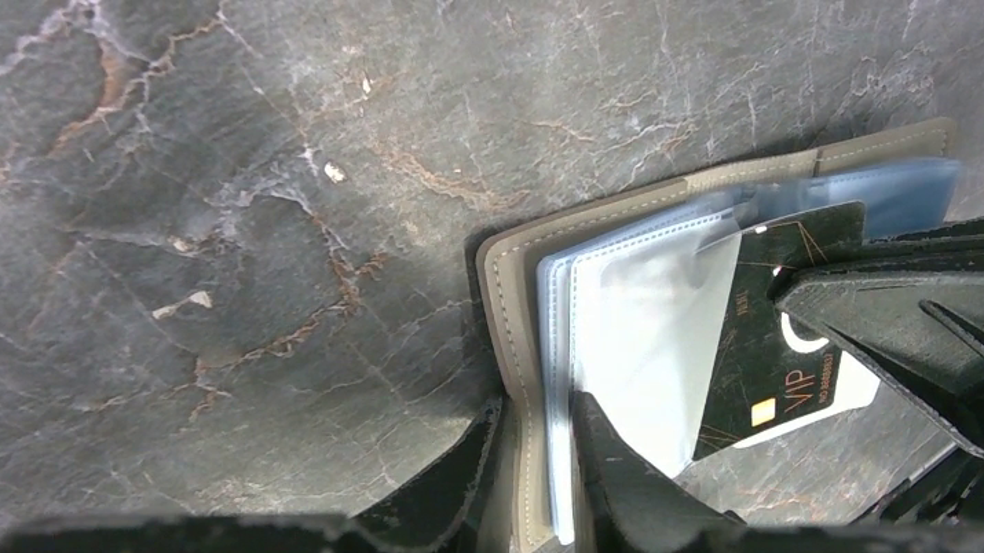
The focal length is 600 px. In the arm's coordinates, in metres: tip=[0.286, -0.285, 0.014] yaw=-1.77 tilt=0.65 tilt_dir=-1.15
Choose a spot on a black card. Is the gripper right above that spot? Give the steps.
Black card: pixel (776, 363)
Where the gripper would land: (539, 404)
Offset right in the picture ≈ 0.079 m
Offset up in the picture ≈ -0.009 m, after correcting for the viewing angle (in raw pixels, the point is above the landing spot)
Picture right, in the arm's axes = (cos(yaw), sin(yaw)) = (cos(-1.77), sin(-1.77)) = (-0.198, -0.980)
Picture up, in the arm's axes = (-sin(yaw), cos(yaw)) = (0.980, -0.198)
Move = offset right × picture right + offset up × picture up = 0.079 × (-0.198, -0.980) + (-0.009) × (0.980, -0.198) = (-0.024, -0.076) m
Goal = tip + move = (0.286, -0.285) + (-0.024, -0.076) = (0.262, -0.361) m
Length of the move = √((-0.024)² + (-0.076)²) = 0.080 m
Lined up (within 0.02 m)? 0.080 ≥ 0.02, so no
